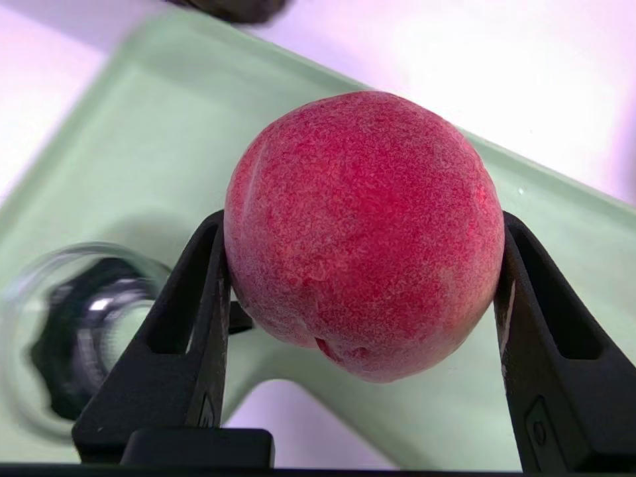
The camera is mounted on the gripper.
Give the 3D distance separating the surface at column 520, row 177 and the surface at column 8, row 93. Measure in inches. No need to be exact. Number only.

12

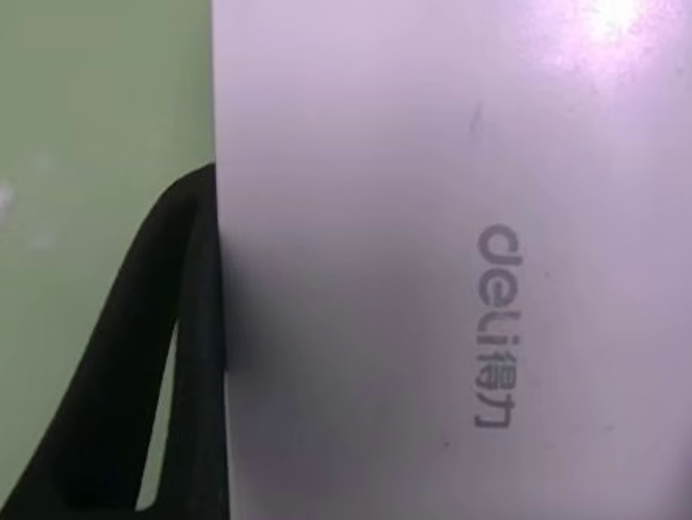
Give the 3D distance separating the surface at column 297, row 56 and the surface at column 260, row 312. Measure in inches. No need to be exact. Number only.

1

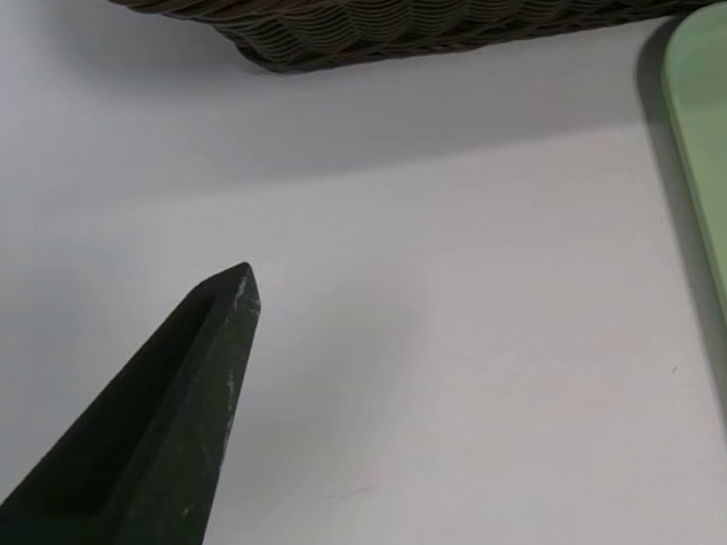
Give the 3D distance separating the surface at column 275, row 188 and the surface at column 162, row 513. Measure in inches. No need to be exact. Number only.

9

